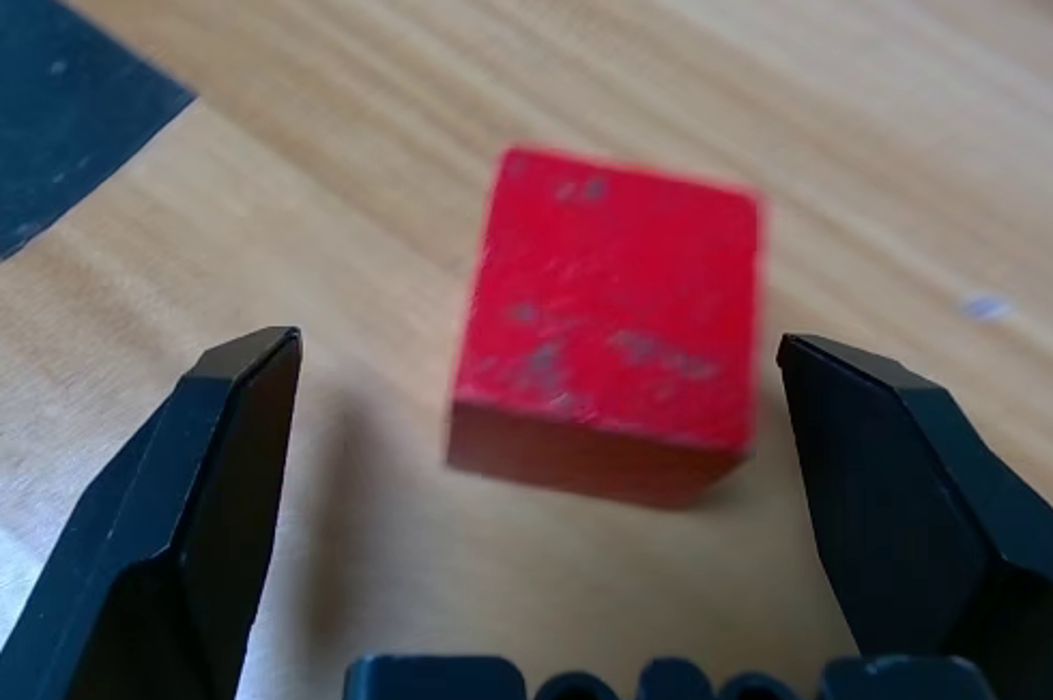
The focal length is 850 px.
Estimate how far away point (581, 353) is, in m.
0.11
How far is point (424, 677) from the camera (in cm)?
6.0
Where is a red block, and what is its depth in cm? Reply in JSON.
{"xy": [602, 383], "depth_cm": 10.7}
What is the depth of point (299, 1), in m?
0.18
